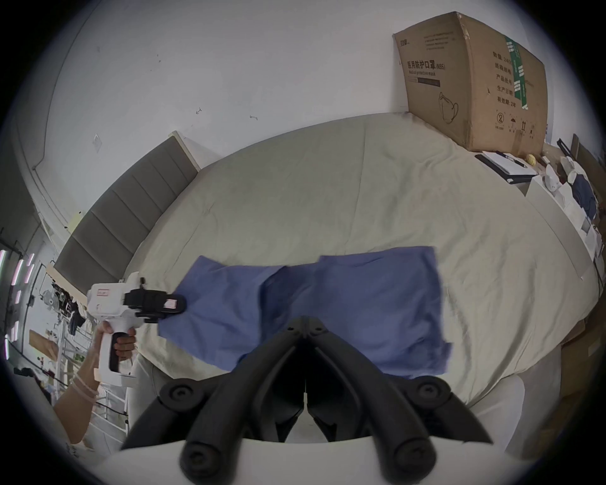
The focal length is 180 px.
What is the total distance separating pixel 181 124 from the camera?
893mm

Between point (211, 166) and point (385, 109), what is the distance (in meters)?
1.162

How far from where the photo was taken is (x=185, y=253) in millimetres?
454

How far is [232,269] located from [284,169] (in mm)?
395

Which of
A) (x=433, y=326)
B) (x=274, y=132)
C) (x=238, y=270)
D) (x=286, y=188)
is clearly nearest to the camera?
(x=433, y=326)

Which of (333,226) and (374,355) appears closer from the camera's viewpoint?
(374,355)

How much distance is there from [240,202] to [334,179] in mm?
288

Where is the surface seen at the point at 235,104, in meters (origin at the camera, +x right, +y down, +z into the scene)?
(-0.405, -0.842, 0.828)

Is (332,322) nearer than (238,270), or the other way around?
(332,322)

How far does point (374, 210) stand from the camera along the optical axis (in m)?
0.327

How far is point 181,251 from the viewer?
46.6 cm

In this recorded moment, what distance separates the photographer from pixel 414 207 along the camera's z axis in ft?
0.986

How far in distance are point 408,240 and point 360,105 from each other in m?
0.953

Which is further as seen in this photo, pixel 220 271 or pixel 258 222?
pixel 258 222

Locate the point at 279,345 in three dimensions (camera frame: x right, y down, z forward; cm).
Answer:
(-1.1, 4.7, 7.4)

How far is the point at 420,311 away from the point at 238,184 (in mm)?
664

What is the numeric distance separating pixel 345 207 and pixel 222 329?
32.0 cm

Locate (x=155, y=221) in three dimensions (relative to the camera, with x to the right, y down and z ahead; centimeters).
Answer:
(-83.9, -12.4, 79.3)

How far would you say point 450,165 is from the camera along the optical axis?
0.347 m

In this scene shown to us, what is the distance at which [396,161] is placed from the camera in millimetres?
416

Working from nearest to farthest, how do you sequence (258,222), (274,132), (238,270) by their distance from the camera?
(238,270) → (258,222) → (274,132)

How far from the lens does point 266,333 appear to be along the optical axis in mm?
230

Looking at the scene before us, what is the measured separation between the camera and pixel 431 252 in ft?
0.756
